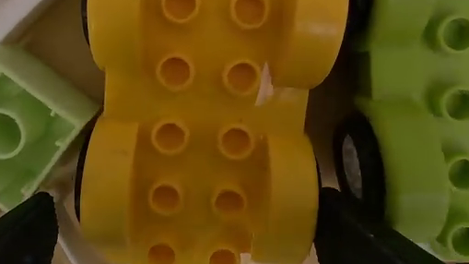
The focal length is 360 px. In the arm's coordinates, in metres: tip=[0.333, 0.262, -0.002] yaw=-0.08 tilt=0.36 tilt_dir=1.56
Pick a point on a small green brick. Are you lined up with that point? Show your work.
Small green brick: pixel (34, 90)
Going straight down, the gripper lands at: (185, 210)
Error right in the image ≈ -0.037 m
Error up in the image ≈ 0.033 m
Image right, in the arm's axes = (cos(yaw), sin(yaw)) = (cos(-0.08), sin(-0.08)) = (0.997, -0.080)
Image up, in the arm's axes = (-sin(yaw), cos(yaw)) = (0.080, 0.997)
Move = error right × image right + error up × image up = -0.037 × (0.997, -0.080) + 0.033 × (0.080, 0.997) = (-0.034, 0.036) m
Goal = tip + move = (0.333, 0.262) + (-0.034, 0.036) = (0.299, 0.298) m
Distance to move = √((-0.034)² + 0.036²) = 0.050 m
Lined up (within 0.02 m)? 0.050 ≥ 0.02, so no
